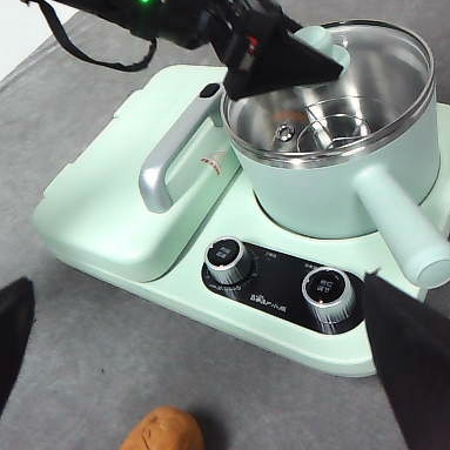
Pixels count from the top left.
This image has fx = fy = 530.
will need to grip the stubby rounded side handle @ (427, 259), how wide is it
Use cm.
2.7

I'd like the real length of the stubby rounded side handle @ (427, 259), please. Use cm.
8.6

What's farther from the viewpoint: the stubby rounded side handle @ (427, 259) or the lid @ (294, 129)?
lid

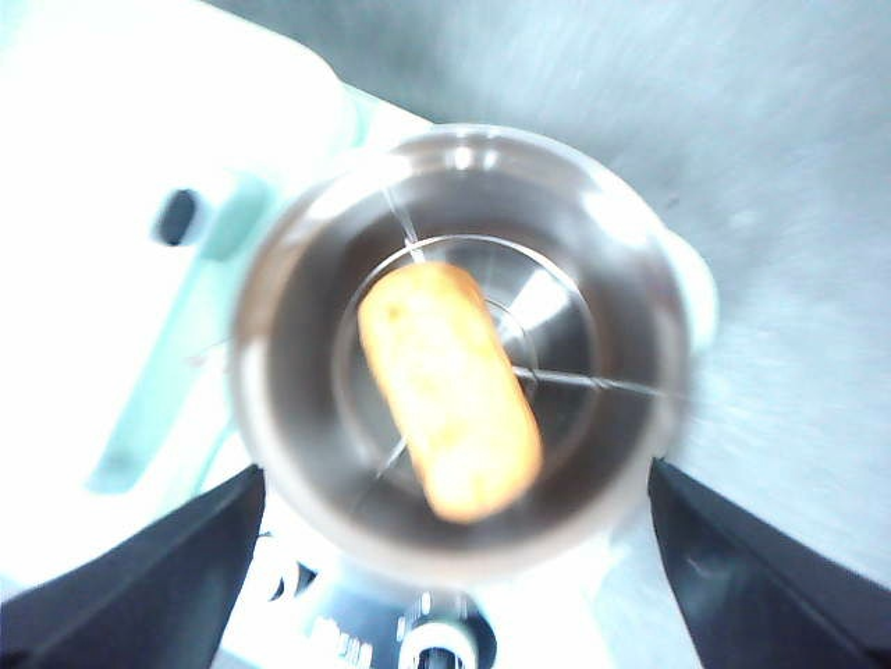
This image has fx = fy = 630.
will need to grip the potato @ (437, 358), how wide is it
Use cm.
4.2

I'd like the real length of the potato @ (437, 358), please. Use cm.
8.7

